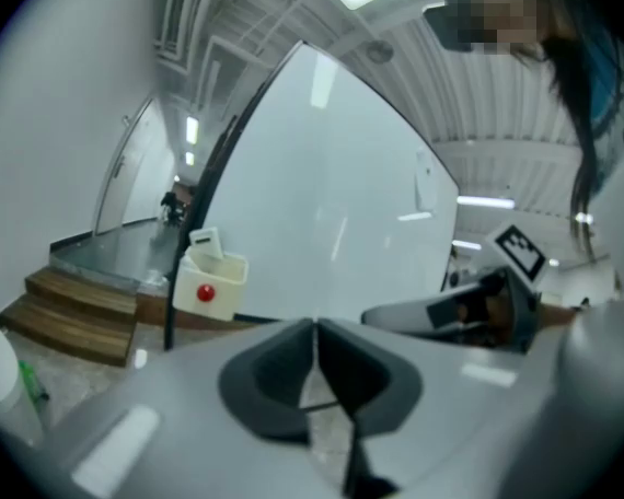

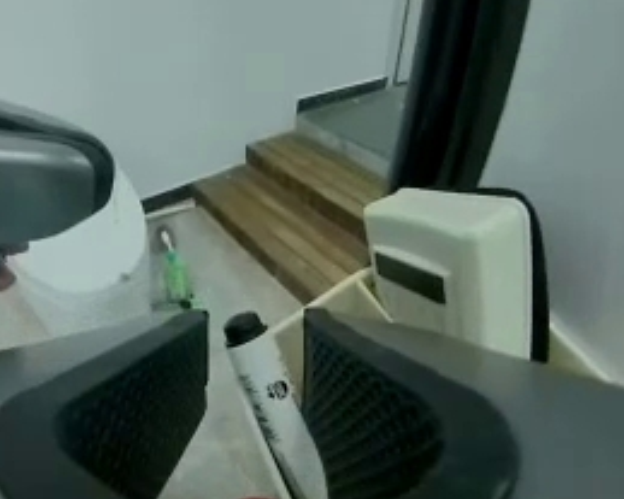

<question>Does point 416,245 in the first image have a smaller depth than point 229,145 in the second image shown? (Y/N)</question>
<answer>Y</answer>
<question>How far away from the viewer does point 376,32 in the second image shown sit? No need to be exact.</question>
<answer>approx. 200 cm</answer>
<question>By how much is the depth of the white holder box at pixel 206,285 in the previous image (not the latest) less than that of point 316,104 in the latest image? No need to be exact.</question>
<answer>171 cm</answer>
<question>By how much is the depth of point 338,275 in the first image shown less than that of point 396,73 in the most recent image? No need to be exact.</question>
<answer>183 cm</answer>
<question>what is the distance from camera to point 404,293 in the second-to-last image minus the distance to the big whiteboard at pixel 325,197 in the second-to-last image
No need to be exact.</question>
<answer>approx. 22 cm</answer>
